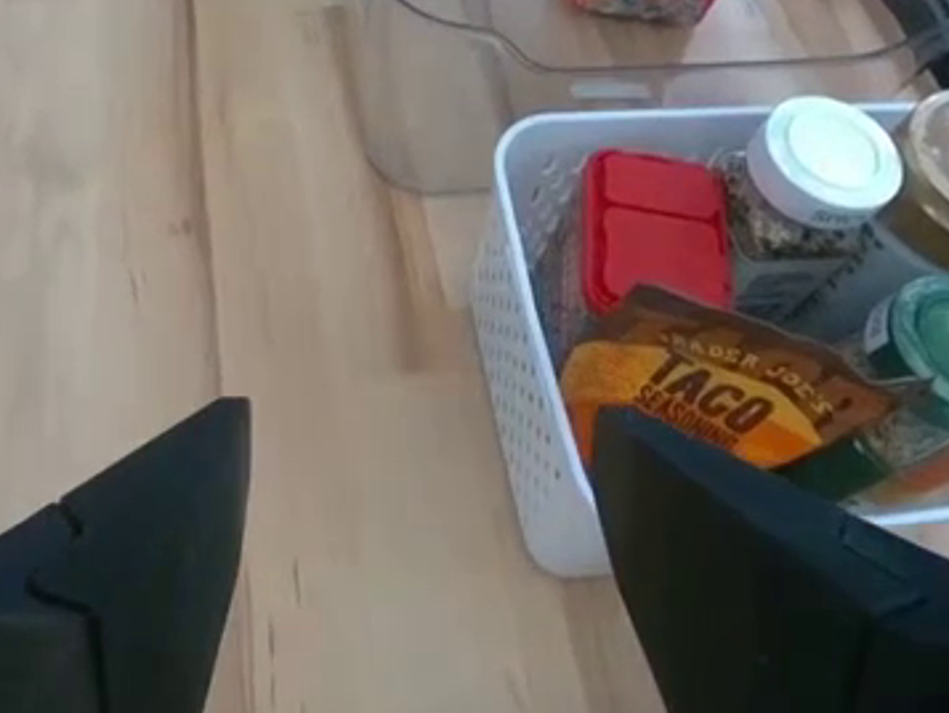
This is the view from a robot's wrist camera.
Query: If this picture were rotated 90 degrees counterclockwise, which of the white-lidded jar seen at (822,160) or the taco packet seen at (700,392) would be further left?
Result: the white-lidded jar
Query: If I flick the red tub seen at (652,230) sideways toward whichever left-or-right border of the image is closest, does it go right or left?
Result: right
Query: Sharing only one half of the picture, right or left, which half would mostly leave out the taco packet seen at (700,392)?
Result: left
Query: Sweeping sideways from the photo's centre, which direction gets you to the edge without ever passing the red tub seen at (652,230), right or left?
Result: left
